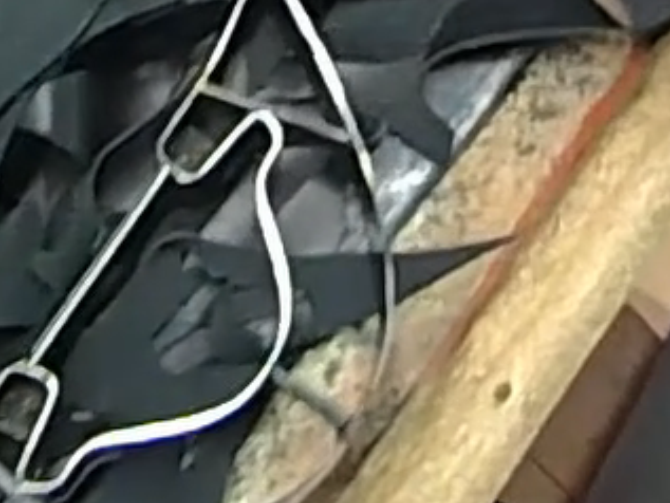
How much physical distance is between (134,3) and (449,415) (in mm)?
196

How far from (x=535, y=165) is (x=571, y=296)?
6.8 centimetres

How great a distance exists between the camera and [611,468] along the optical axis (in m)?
1.521

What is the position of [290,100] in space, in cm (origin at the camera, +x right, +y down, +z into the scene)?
(-1.9, -6.2, 55.4)

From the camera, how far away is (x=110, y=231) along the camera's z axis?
503 millimetres

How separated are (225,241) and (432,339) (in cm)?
9.2

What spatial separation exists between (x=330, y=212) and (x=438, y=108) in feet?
0.200

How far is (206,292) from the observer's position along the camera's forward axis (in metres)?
0.525

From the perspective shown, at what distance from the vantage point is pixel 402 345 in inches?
21.09

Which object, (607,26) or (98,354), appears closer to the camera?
(98,354)

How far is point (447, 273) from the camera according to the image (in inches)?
21.49

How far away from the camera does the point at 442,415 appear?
0.509 metres

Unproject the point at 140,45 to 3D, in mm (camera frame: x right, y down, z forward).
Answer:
(-79, -84, 542)

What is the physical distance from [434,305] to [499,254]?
0.110 feet

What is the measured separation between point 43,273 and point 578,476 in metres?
1.110

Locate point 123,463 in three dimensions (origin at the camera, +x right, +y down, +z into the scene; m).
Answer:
(-0.080, 0.081, 0.497)

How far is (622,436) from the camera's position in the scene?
59.98 inches

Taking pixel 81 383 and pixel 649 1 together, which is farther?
pixel 649 1

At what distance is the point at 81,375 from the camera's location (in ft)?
1.669

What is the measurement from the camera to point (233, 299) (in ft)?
1.737
